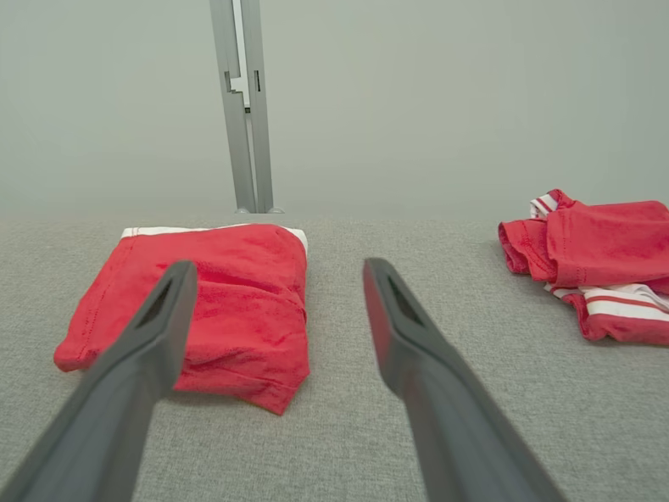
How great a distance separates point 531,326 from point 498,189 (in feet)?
1.741

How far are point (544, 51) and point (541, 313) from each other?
1.735ft

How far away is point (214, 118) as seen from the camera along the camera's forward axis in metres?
0.753

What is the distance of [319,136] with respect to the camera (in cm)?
76.5

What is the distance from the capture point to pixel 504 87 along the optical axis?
718 millimetres

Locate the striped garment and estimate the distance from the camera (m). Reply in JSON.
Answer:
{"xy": [655, 261], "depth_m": 0.346}

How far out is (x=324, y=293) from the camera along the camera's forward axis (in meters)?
0.346

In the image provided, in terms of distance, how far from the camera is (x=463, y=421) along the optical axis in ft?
0.227

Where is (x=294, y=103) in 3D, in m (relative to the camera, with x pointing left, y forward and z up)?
(0.070, 0.738, 0.262)

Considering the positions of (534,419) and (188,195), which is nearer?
(534,419)

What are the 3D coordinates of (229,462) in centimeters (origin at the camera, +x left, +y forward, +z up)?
(5.6, 22.2, -11.4)

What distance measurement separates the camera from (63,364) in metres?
0.239

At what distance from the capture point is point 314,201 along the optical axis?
0.831 m

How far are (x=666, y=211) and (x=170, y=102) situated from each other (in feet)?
2.361

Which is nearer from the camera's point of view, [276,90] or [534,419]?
[534,419]

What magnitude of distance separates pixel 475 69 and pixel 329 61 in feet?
0.763

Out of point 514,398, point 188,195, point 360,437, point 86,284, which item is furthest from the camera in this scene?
point 188,195

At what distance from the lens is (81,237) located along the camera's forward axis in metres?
0.442
